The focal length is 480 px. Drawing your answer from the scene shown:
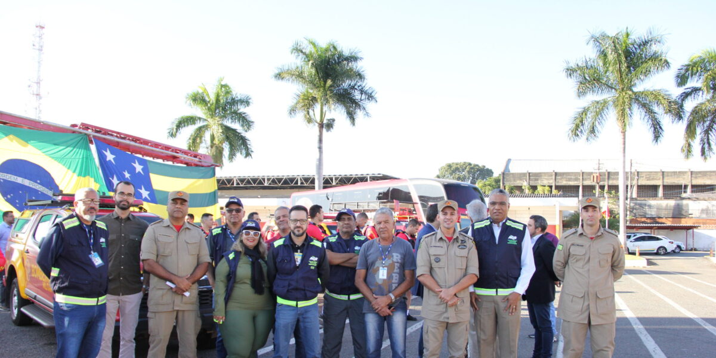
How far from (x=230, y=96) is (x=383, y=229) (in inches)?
978

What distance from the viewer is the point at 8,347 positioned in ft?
21.1

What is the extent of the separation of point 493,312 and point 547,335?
1338mm

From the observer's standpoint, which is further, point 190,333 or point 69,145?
point 69,145

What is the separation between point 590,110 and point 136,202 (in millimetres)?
25713

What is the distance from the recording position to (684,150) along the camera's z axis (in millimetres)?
26719

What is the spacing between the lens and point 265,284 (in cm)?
491

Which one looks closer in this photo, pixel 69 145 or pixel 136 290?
pixel 136 290

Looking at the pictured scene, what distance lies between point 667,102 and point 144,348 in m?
27.1

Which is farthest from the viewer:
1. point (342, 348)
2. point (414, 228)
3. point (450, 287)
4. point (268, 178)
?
point (268, 178)

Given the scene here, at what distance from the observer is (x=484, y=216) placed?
5.48m

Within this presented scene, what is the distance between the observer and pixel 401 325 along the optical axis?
5.01 metres

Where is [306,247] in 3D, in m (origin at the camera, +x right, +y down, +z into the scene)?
(-0.53, 0.72, 5.00)

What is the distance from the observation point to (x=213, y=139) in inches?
1096

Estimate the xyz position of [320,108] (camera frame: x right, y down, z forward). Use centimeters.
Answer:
(-218, -409, 2795)

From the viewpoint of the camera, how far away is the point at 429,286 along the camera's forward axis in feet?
15.6

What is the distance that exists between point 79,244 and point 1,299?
5.58m

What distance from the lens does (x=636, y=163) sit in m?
62.1

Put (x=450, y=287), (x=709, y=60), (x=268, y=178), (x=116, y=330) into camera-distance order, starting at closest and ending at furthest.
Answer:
(x=450, y=287)
(x=116, y=330)
(x=709, y=60)
(x=268, y=178)

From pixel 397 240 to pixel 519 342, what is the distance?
10.5 feet

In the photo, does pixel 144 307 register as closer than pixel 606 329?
No

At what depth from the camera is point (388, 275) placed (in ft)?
16.5

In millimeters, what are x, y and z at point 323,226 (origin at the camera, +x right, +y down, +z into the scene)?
(-895, 1216, 12289)
